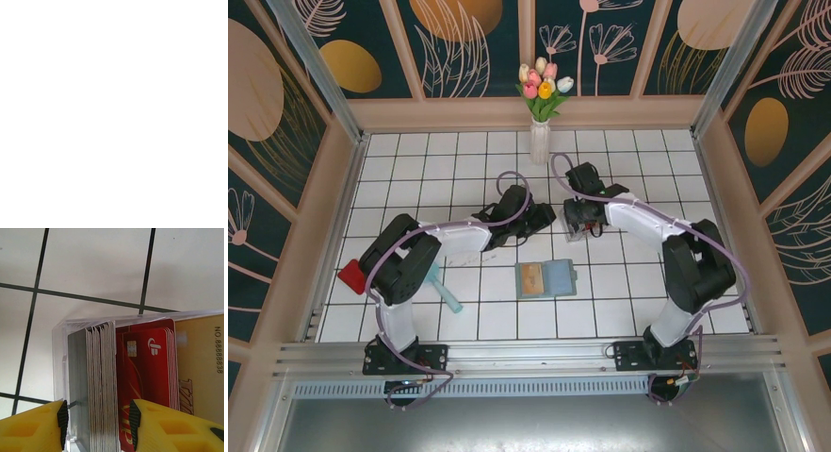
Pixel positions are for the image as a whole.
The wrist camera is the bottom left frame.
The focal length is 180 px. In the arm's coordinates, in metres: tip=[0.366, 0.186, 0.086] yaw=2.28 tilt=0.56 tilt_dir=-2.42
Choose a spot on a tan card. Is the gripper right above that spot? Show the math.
Tan card: at (207, 368)
Going straight down, the gripper lands at: (98, 402)
Gap right in the image: about 0.058 m
Gap up in the image: about 0.020 m
Image right, in the arm's axes = (cos(yaw), sin(yaw)) = (cos(2.28), sin(2.28)) = (-0.651, 0.759)
Image up, in the arm's axes = (-sin(yaw), cos(yaw)) = (-0.759, -0.651)
Move = gap right * image right + gap up * image up = 0.058 * (-0.651, 0.759) + 0.020 * (-0.759, -0.651) = (-0.053, 0.031) m
New position = tip + move = (0.366, 0.186) + (-0.053, 0.031) = (0.313, 0.217) m
Length of the move = sqrt((-0.053)^2 + 0.031^2) = 0.061 m
Lined up (within 0.02 m)? 0.061 >= 0.02, so no
